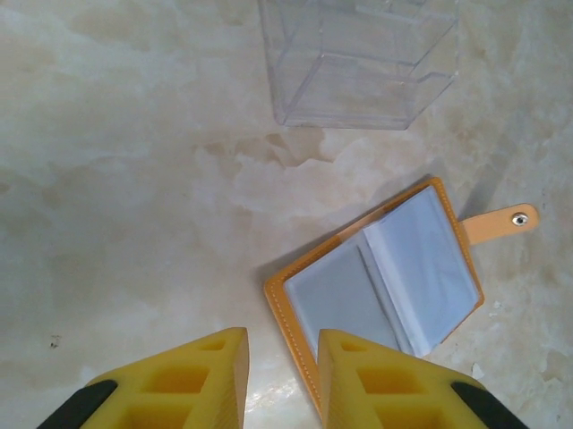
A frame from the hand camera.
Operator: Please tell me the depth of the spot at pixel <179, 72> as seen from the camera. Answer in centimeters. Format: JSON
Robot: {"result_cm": 17.9}
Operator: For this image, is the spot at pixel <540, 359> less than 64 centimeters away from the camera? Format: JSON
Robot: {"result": true}
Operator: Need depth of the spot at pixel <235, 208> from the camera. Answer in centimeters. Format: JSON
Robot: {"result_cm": 18.5}
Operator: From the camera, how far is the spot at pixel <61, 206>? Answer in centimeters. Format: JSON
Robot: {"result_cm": 14.8}
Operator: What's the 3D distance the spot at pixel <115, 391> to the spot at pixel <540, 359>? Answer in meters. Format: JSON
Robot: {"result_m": 0.361}
